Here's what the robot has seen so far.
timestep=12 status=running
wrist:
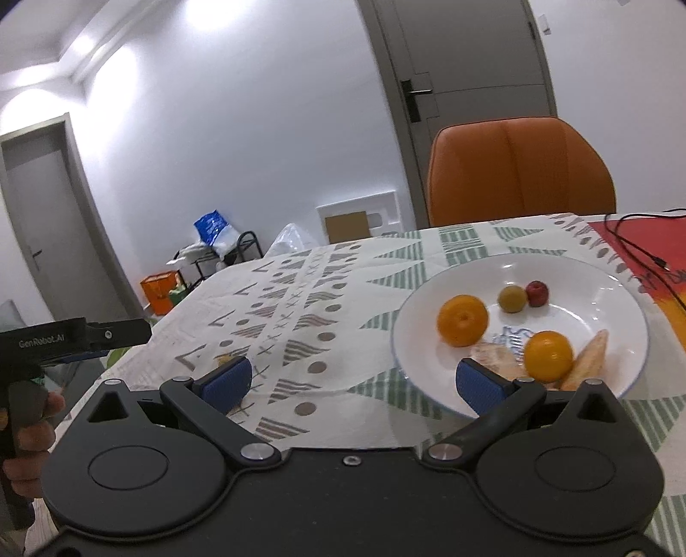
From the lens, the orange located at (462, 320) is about 24.4 cm away.
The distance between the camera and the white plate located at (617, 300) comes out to 19.9 cm.
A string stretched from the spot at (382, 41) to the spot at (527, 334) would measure 166.7 cm.
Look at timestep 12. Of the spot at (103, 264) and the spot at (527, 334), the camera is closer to the spot at (527, 334).
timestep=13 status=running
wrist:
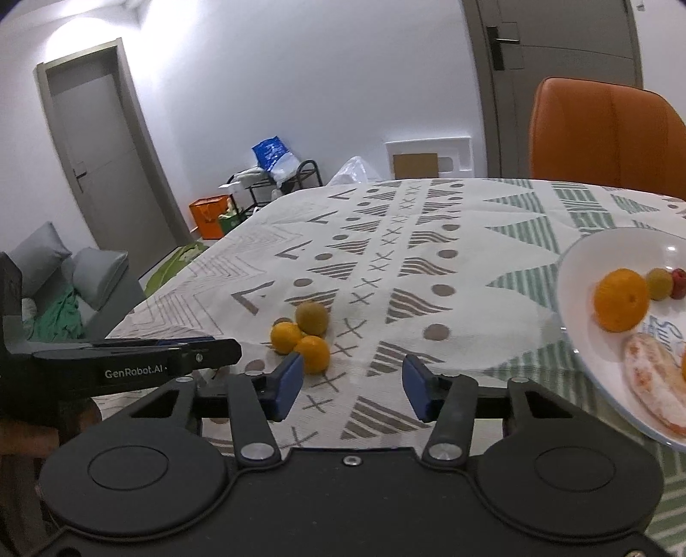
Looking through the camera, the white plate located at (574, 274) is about 18.5 cm away.
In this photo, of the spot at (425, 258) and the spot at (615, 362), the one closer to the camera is the spot at (615, 362).
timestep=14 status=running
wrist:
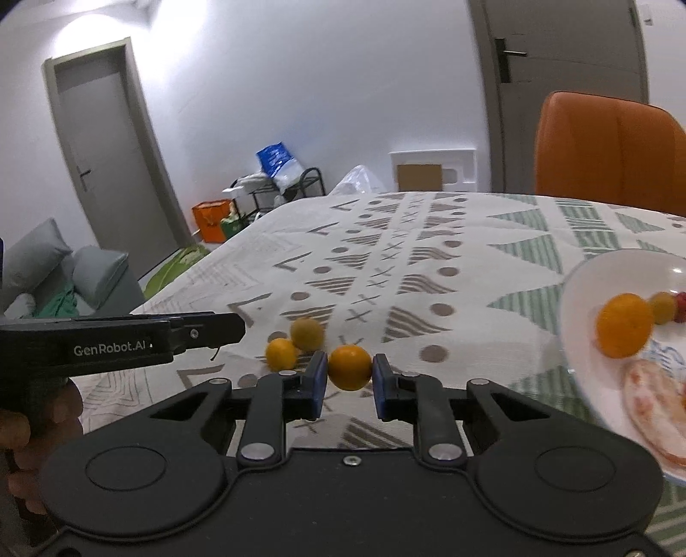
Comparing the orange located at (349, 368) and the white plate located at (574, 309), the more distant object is the white plate.
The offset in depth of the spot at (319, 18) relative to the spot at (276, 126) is -52.7 cm.
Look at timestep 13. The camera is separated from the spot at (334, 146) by 178.1 cm.
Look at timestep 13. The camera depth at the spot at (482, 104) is 130.3 cm.
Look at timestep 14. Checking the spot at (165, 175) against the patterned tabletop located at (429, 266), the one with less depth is the patterned tabletop located at (429, 266).
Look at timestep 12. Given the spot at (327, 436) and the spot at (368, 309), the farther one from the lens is the spot at (368, 309).
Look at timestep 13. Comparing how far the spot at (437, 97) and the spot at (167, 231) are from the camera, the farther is the spot at (167, 231).
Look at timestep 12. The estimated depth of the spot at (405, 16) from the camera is 120.5 cm.
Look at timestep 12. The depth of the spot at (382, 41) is 130.1 cm.
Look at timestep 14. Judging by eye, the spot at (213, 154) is 218.1 cm from the camera.
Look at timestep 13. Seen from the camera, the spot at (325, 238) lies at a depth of 37.1 cm.
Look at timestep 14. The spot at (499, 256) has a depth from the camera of 28.2 cm.
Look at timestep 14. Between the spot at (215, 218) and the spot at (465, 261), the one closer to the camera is the spot at (465, 261).
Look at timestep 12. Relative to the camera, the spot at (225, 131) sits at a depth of 171.2 cm.
